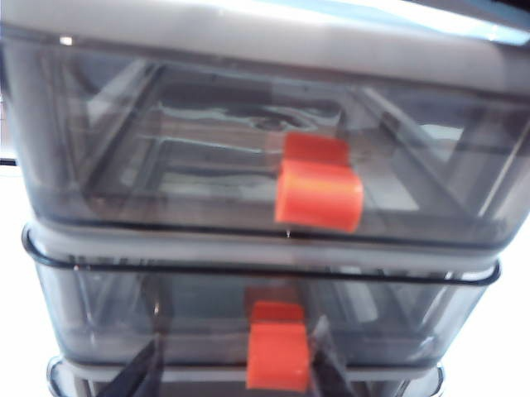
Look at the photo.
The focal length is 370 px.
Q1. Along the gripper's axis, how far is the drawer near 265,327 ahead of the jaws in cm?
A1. 1.5cm

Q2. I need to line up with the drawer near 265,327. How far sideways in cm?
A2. right: 0.7cm

